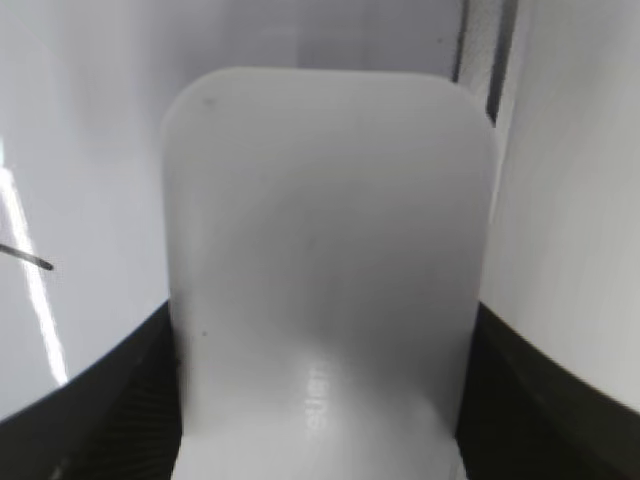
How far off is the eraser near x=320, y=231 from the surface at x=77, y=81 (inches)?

3.8 inches

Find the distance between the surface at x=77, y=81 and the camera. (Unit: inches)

5.6 inches

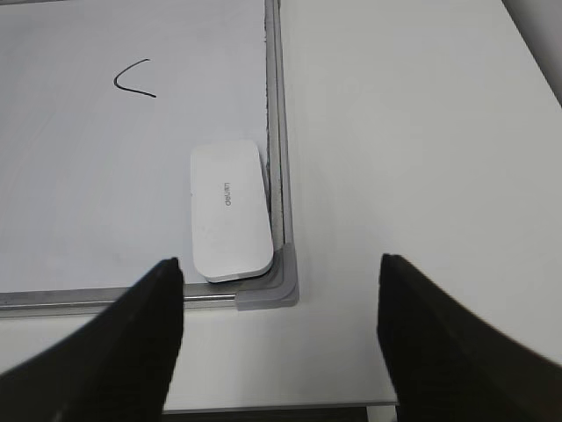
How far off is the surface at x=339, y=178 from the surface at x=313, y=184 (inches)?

1.0 inches

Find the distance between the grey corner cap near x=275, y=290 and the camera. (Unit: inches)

12.9 inches

